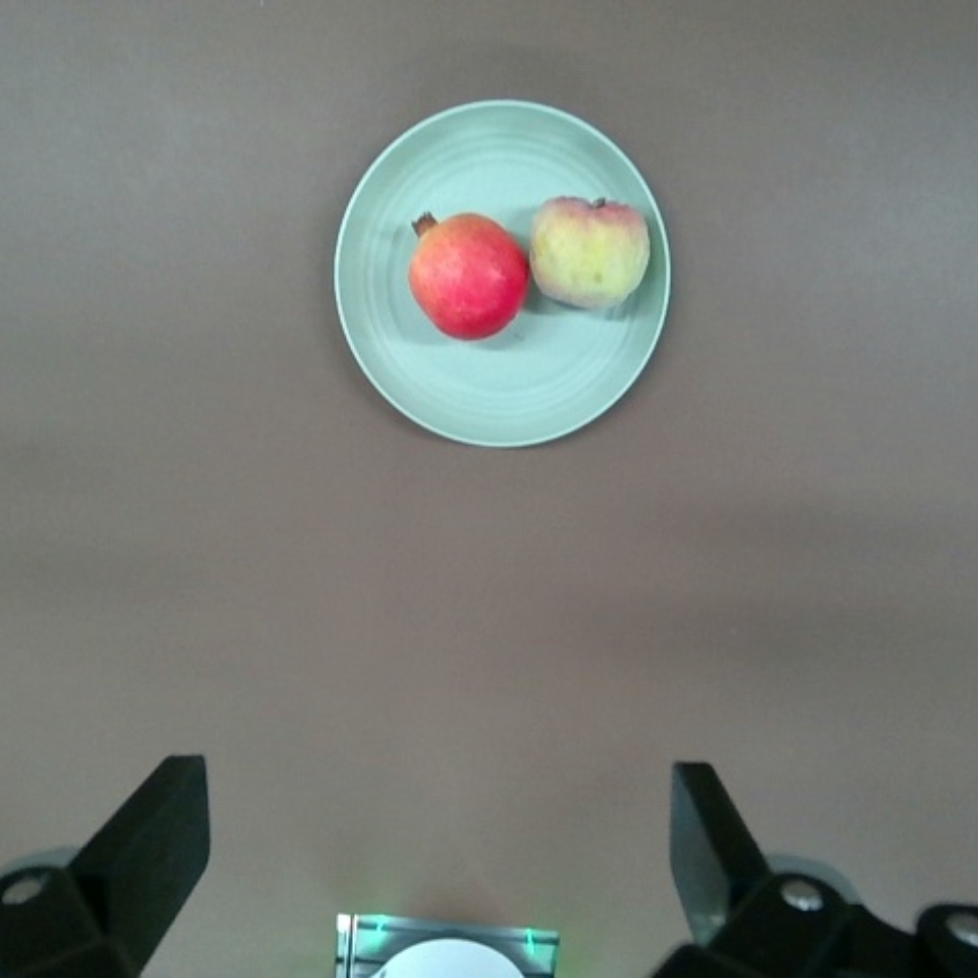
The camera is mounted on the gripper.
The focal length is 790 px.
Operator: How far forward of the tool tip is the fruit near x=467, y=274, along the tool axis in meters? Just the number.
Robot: 0.329
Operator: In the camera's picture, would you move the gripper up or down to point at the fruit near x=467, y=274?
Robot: up
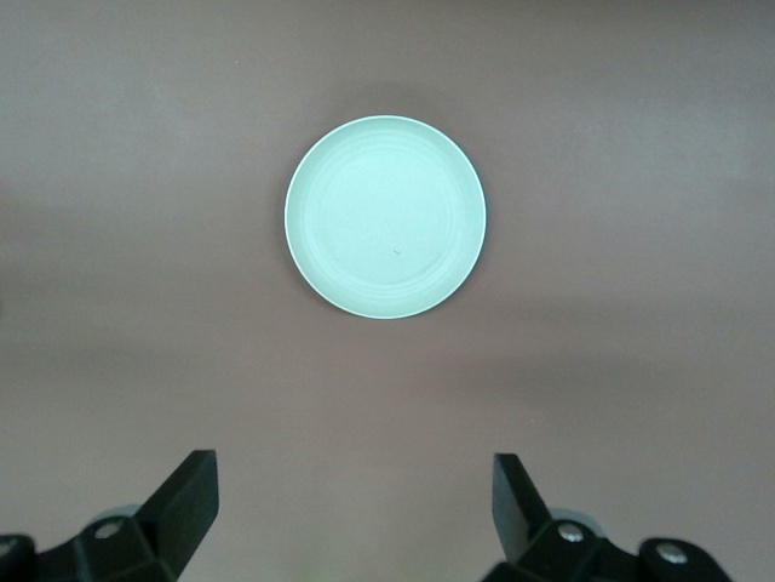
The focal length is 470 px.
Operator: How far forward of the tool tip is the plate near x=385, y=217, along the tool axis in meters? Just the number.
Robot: 0.394
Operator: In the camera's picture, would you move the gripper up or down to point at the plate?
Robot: up
